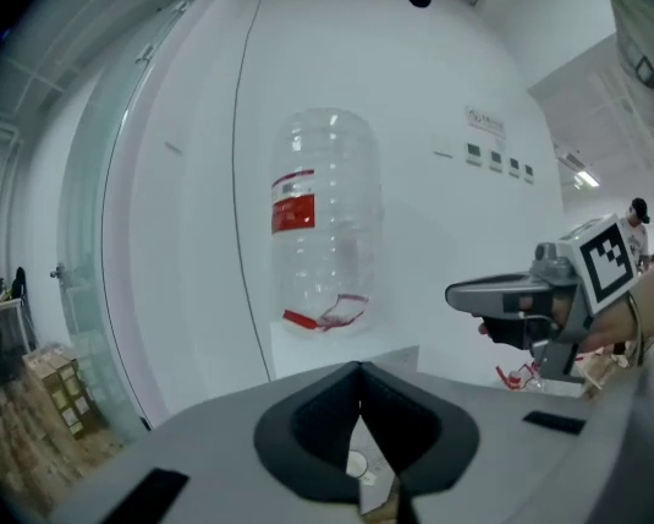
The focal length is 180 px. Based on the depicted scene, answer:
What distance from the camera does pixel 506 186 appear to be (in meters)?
0.576

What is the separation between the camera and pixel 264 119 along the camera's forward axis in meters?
0.568

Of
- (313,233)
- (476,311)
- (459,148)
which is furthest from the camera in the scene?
(459,148)

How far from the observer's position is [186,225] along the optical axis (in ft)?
1.924

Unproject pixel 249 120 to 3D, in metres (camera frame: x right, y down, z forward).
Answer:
(-0.288, -0.507, 0.566)

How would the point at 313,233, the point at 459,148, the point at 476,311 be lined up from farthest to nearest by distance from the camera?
the point at 459,148 → the point at 313,233 → the point at 476,311

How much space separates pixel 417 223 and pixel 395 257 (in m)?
0.148

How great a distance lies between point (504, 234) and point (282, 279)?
2.945 feet

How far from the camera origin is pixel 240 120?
0.566 m

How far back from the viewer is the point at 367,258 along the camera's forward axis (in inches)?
13.81

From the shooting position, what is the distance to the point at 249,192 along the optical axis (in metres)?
0.584

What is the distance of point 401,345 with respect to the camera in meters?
0.333

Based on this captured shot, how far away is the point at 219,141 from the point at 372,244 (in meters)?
0.664

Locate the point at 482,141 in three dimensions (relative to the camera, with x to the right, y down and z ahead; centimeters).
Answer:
(65.7, -54.9, 56.5)

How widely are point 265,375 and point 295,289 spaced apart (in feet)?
1.608

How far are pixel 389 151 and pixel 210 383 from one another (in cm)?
113.1

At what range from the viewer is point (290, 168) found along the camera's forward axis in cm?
31.6

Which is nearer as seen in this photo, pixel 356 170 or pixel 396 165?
pixel 356 170

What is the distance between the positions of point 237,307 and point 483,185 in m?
1.064

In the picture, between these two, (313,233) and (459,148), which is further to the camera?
(459,148)

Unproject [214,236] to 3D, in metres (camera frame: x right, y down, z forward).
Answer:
(-0.383, -0.088, 0.589)

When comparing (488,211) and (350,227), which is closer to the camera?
(350,227)

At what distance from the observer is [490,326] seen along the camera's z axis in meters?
0.152
